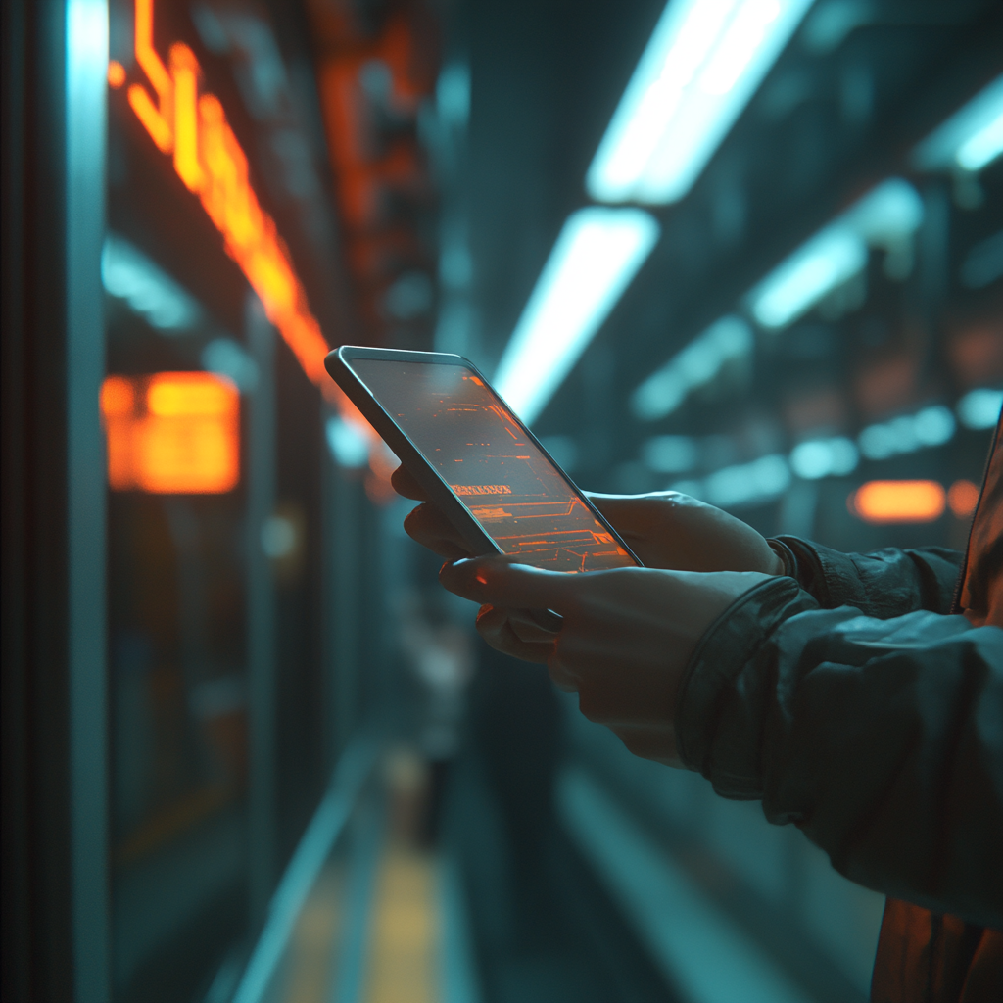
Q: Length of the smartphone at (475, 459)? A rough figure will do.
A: Taking its longest dimension, the smartphone at (475, 459) measures about 18 cm.
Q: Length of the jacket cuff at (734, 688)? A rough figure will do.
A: Taking its longest dimension, the jacket cuff at (734, 688) measures about 9 cm.
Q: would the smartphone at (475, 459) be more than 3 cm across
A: yes
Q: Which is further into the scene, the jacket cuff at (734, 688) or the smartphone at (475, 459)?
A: Of the jacket cuff at (734, 688) and the smartphone at (475, 459), the more remote from the camera is the smartphone.
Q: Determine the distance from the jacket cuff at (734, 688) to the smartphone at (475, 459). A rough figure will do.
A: The 3D distance between the jacket cuff at (734, 688) and the smartphone at (475, 459) comes to 18 cm.
